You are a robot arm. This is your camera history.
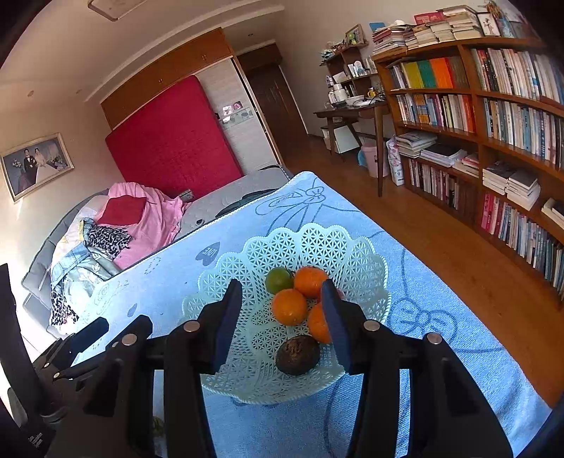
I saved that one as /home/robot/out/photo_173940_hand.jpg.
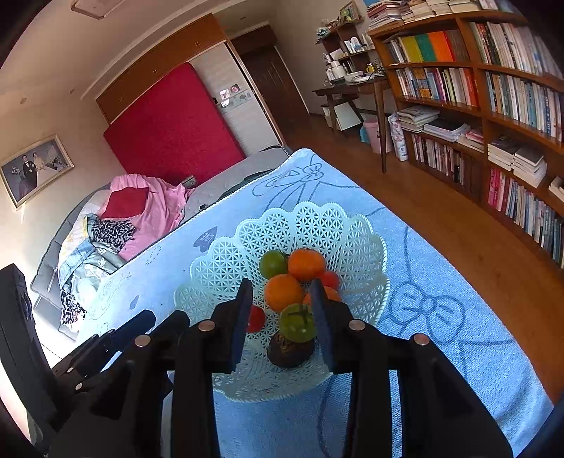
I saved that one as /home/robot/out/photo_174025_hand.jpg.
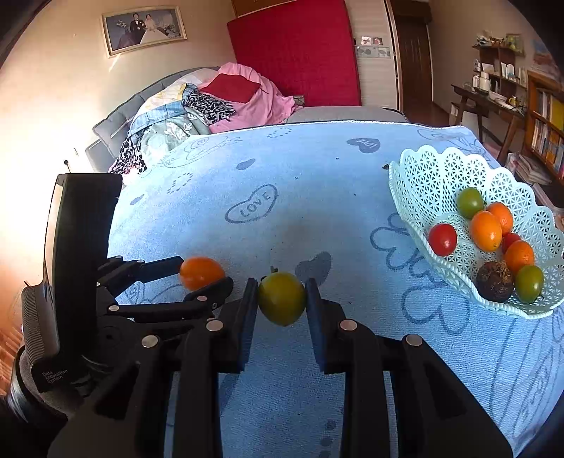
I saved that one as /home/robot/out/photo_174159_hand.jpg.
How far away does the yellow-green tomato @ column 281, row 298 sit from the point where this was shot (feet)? roughly 0.4ft
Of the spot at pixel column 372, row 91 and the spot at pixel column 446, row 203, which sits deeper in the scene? the spot at pixel column 372, row 91
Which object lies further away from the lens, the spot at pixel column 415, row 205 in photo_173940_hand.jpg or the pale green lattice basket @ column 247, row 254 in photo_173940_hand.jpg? the spot at pixel column 415, row 205 in photo_173940_hand.jpg
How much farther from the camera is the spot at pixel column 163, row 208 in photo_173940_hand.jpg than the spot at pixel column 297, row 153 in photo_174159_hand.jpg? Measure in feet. 5.0ft
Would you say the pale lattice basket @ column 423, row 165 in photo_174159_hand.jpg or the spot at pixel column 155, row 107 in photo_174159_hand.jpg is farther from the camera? the spot at pixel column 155, row 107 in photo_174159_hand.jpg
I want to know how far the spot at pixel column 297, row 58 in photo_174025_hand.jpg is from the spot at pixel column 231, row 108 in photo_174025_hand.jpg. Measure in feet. roughly 6.1ft
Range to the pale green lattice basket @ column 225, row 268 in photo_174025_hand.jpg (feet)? roughly 0.9ft
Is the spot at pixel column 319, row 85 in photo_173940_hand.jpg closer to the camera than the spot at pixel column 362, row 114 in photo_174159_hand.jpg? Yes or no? no
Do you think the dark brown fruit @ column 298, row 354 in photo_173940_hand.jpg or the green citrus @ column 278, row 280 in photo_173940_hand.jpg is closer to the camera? the dark brown fruit
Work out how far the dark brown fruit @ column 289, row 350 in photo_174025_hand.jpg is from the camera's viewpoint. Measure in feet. roughly 0.5ft
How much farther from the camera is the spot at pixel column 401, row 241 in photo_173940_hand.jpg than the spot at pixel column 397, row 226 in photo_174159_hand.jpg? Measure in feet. 3.2ft
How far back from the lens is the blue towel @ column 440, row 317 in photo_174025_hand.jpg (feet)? roughly 0.4ft
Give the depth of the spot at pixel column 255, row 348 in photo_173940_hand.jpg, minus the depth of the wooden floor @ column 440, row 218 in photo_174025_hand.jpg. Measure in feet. -2.6ft
